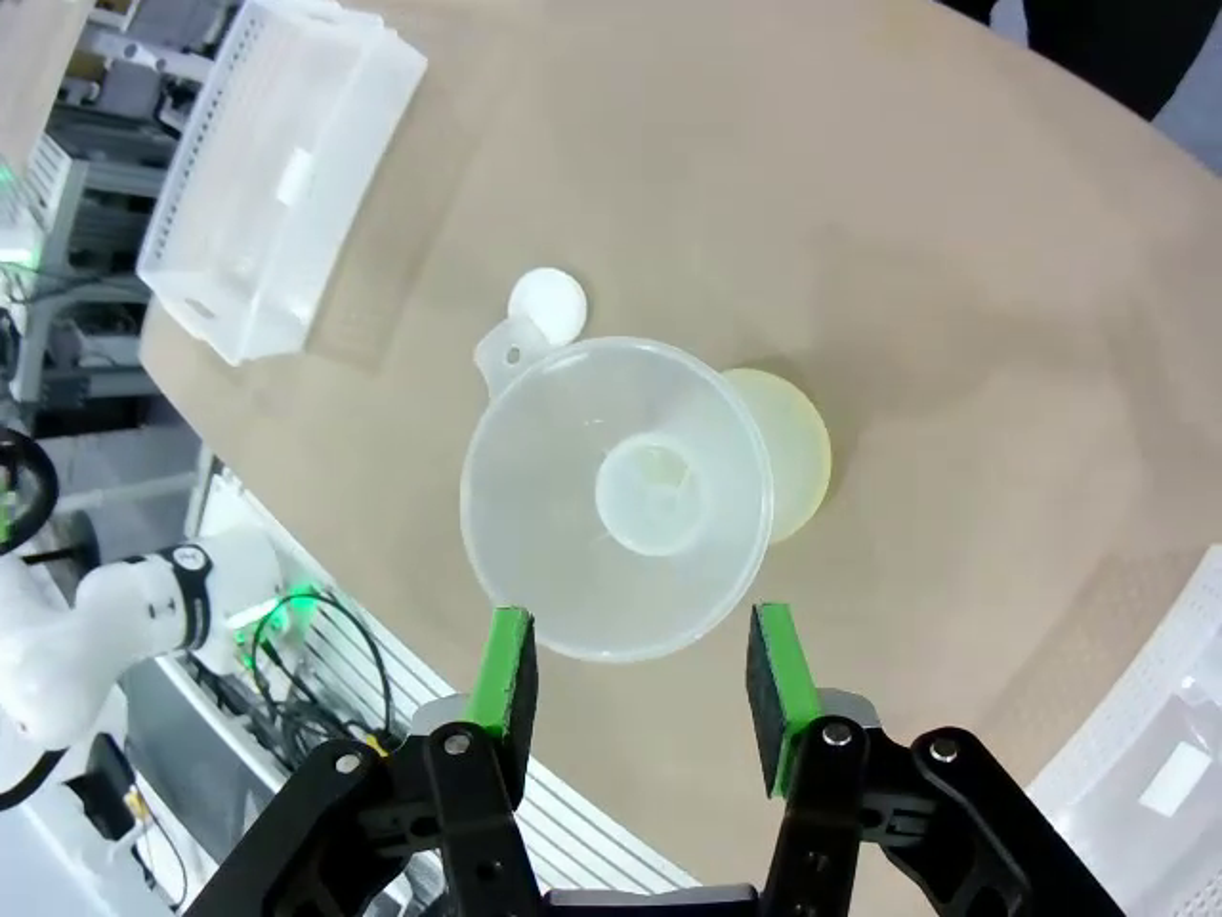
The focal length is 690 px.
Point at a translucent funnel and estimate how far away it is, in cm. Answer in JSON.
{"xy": [617, 472], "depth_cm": 25.9}
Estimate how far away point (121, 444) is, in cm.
207.6
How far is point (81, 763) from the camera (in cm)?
165.0
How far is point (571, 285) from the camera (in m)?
0.43
